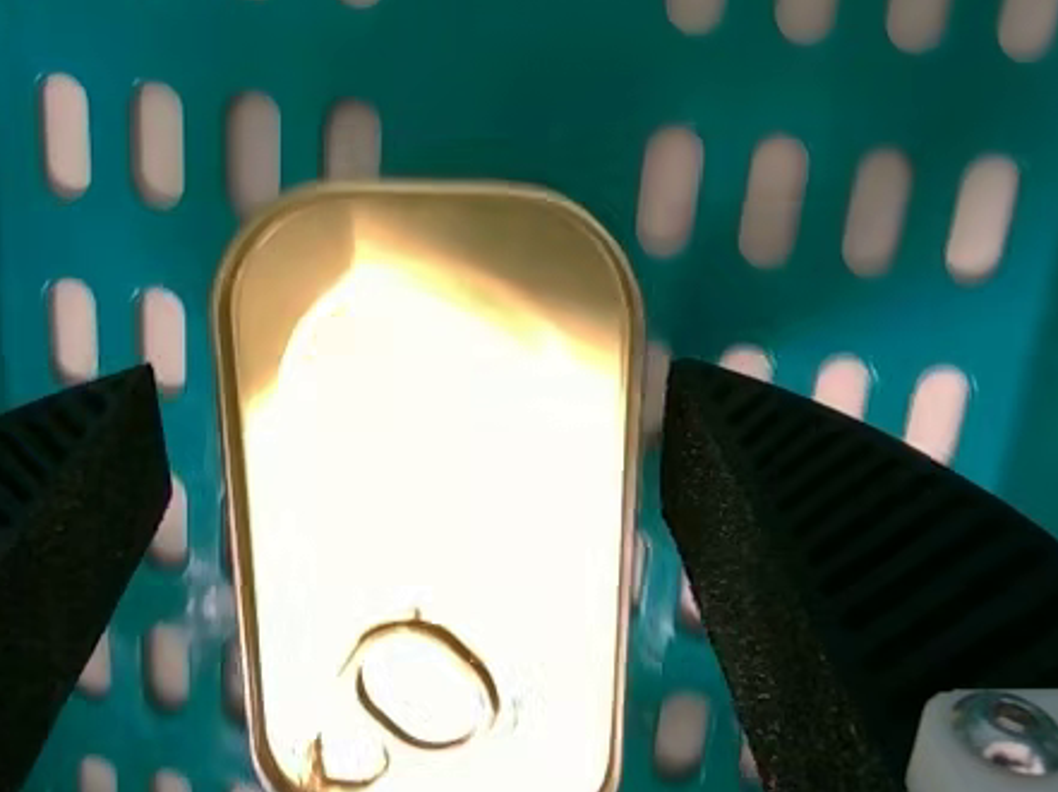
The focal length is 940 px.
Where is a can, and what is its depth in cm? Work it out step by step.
Pixel: (425, 514)
Edge pixels: (226, 520), (634, 520)
Size in the image = 634 - 226 = 408 px
Physical size ≈ 6.0 cm
Distance from the camera = focal length * physical size / size in the image = 940 * 6.0 / 408 = 13.8 cm
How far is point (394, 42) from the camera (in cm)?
16.4
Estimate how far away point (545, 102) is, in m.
0.164
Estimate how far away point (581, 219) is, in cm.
12.0
